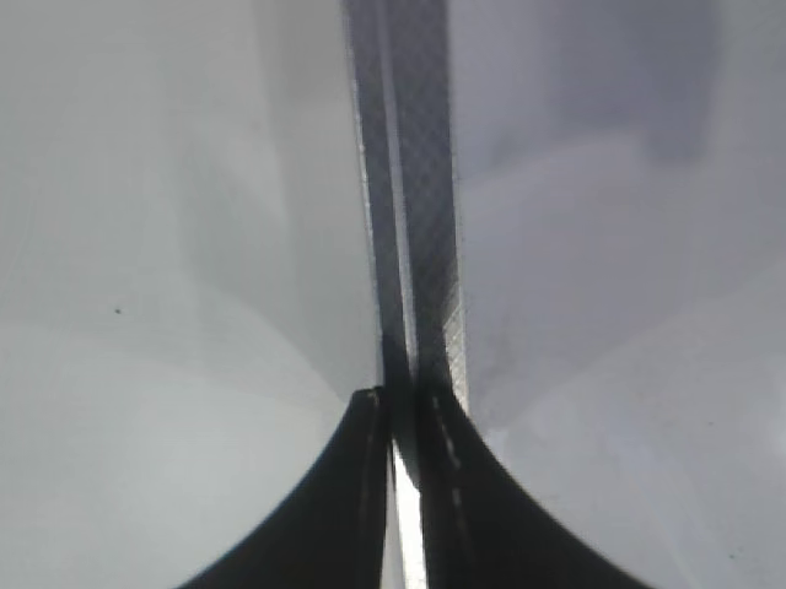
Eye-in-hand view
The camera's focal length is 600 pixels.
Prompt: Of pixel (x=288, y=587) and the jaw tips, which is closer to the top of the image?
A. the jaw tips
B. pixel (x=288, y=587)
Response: A

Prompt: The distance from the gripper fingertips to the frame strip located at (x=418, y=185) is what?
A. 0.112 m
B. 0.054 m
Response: B

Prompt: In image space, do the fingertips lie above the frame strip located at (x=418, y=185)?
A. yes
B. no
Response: B

